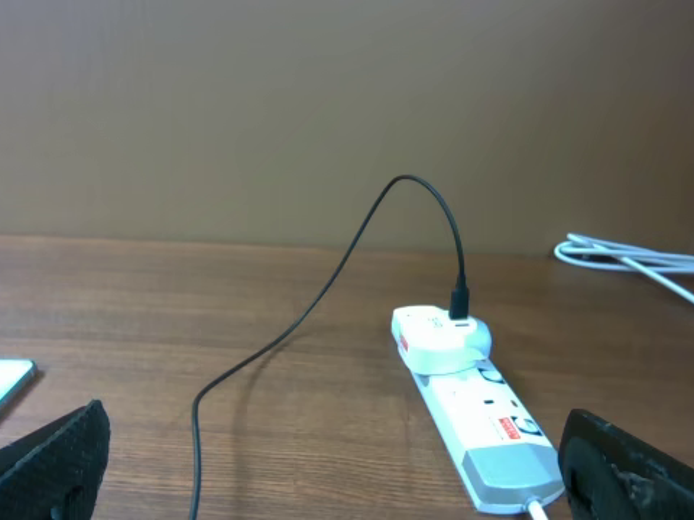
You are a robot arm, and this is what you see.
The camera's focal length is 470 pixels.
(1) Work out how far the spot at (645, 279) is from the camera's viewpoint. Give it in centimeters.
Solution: About 60.4 cm.
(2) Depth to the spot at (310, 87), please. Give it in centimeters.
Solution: About 56.0 cm.
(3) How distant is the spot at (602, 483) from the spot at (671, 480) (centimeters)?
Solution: About 1.7 cm.
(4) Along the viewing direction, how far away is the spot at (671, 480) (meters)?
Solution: About 0.067 m.
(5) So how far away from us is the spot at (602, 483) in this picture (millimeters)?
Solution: About 82 mm.
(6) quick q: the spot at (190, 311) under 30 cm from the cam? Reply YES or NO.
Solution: NO.
